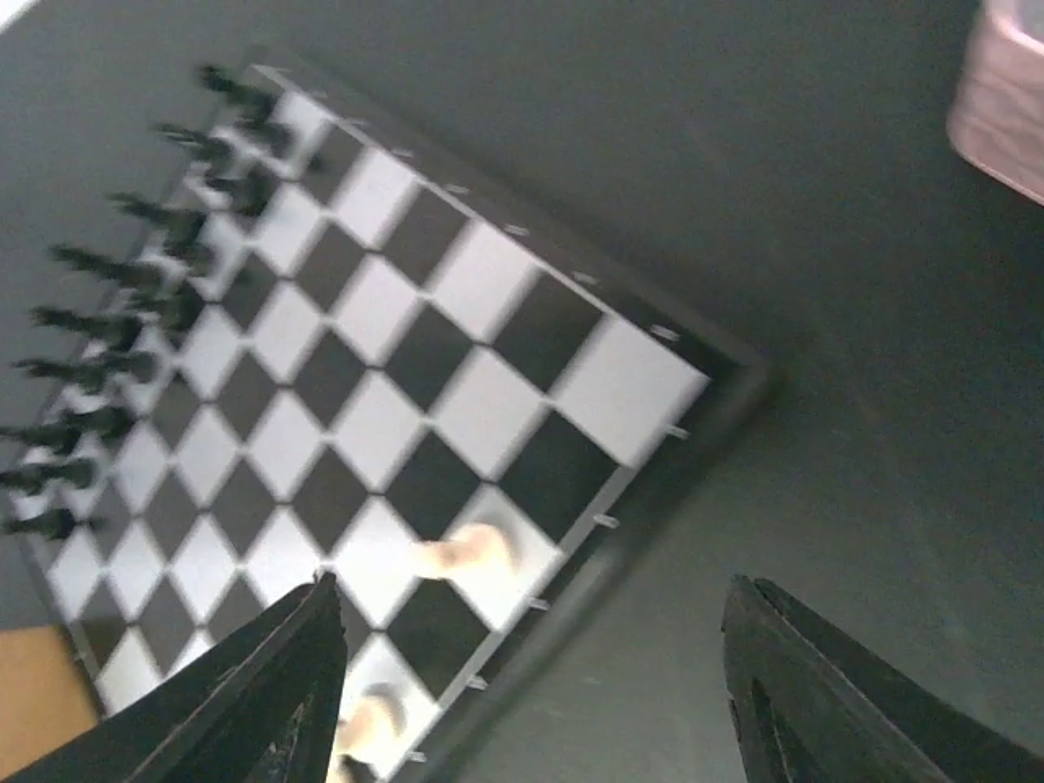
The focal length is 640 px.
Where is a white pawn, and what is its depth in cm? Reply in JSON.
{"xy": [477, 553], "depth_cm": 18.7}
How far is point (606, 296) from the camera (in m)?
0.192
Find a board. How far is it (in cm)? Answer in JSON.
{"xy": [411, 359], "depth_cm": 22.2}
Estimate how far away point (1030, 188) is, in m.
0.157
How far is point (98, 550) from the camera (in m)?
0.289
